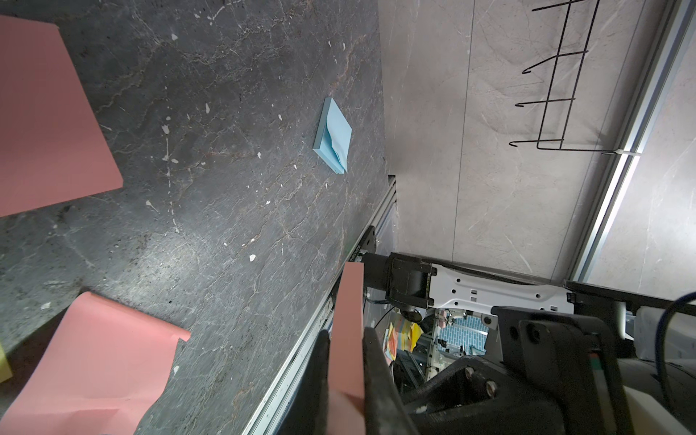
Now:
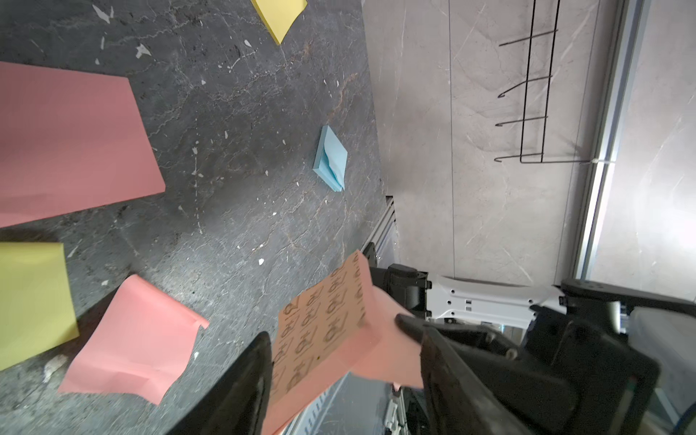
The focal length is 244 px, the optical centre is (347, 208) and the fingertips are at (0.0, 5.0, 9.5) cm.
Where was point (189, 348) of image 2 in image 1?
[167, 366]
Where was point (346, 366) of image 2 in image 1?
out of view
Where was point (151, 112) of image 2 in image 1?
[99, 77]
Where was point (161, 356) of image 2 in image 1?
[131, 383]
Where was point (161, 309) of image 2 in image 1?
[128, 327]
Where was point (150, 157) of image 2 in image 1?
[100, 141]
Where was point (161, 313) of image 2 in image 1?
[128, 331]
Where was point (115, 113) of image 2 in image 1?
[38, 77]
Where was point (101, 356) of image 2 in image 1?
[47, 401]
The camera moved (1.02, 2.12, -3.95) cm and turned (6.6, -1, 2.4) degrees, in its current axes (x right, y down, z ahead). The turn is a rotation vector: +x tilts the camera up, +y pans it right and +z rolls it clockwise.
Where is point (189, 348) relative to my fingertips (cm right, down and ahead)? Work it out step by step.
Match in image 1: (167, 366)
Lens distortion: small
With the camera's turn undone = (167, 366) rotated by (-6.6, 1, -2.4) degrees = (166, 415)
Shift in y = 415 - 348 = 67 px
Pixels from centre = 415 - 208 = 207 px
Depth = (focal length * move down - pixels from centre * move ahead) / shift = (244 * 2.12 - 207 * (-3.95)) / 67 = (517.28 - (-817.65)) / 67 = 1334.93 / 67 = 19.9 cm
Right of the camera ≈ -12.9 cm
Down from the camera ≈ 10.7 cm
Offset = (right, down, depth) - fingertips = (-12.9, 10.7, 19.9) - (0.0, 5.0, 9.5) = (-12.9, 5.7, 10.4) cm
Between the fingers? no
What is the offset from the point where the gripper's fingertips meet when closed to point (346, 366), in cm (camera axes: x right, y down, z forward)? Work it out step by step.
Match in image 1: out of view, so can't triangulate
Estimated depth ≈ 9.5 cm
Right of the camera ≈ 0.0 cm
Down from the camera ≈ 5.8 cm
Offset = (right, down, depth) - fingertips = (0.0, 5.8, 9.5) - (0.0, 5.0, 9.5) = (0.0, 0.8, 0.0) cm
Between the fingers? yes
